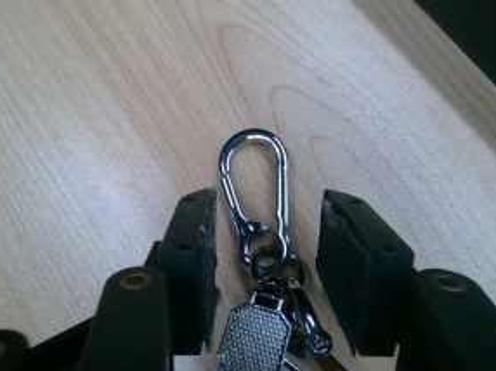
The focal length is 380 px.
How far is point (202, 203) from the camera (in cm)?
9.3
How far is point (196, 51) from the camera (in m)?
0.130
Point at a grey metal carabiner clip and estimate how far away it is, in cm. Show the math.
Pixel: (252, 229)
Opposite edges: (229, 207), (286, 205)
Size in the image = √((286 - 229)² + (207 - 205)²) = 57 px
Physical size ≈ 1.8 cm
Distance = focal length × physical size / size in the image = 380 × 1.8 / 57 = 12.0 cm
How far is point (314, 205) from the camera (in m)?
0.118
